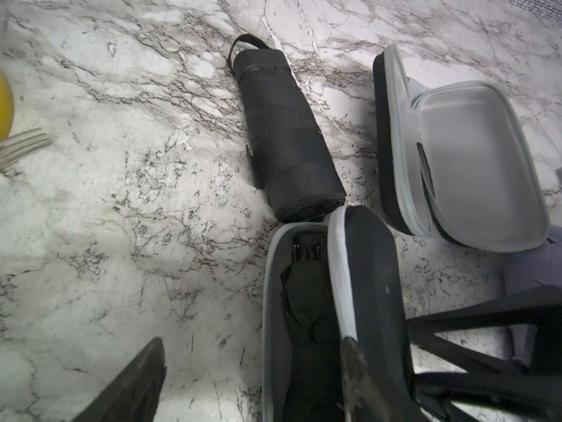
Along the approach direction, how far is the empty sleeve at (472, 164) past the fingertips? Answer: 19.1 centimetres.
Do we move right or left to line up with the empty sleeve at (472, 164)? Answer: Right.
